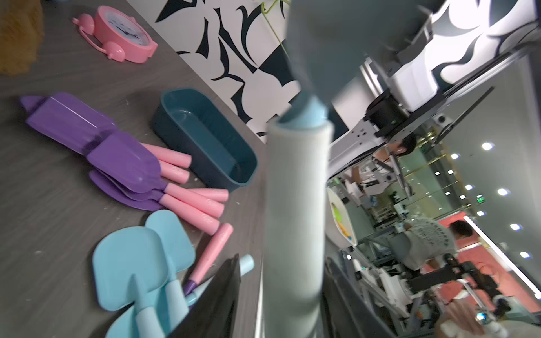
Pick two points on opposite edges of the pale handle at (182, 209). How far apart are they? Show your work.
Physical size ≈ 10.2 cm
Opposite edges: (161, 198), (217, 229)
Size in the image = √((217 - 161)² + (229 - 198)²) = 64 px
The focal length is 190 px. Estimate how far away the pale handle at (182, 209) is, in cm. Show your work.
Distance = focal length · physical size / size in the image = 190 · 10.2 / 64 = 30.3 cm
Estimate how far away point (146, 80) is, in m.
0.443
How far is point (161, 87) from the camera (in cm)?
47.2
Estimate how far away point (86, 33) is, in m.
0.381
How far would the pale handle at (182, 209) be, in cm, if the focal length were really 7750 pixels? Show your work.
Distance = focal length · physical size / size in the image = 7750 · 10.2 / 64 = 1235.2 cm
